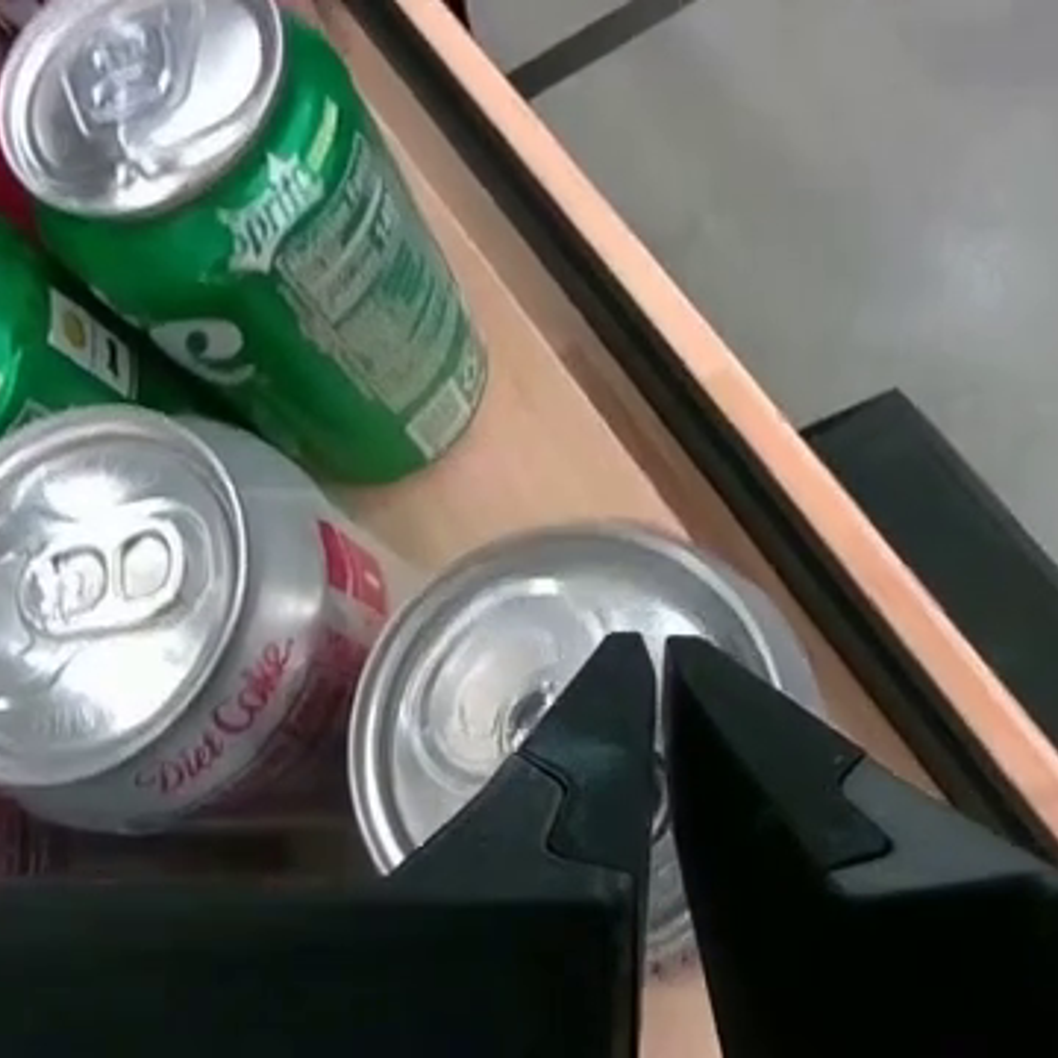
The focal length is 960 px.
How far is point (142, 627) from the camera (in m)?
0.132
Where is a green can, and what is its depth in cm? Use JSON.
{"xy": [192, 145], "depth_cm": 15.3}
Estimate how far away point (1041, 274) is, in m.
1.334
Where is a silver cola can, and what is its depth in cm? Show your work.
Position in the image: (148, 589)
Edge pixels: (89, 827), (198, 421)
Span in pixels = √((198 − 89)² + (827 − 421)²) = 420 px
Physical span ≈ 6.0 cm
Depth = focal length × physical span / span in pixels = 960 × 6.0 / 420 = 13.7 cm
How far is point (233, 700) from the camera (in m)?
0.131
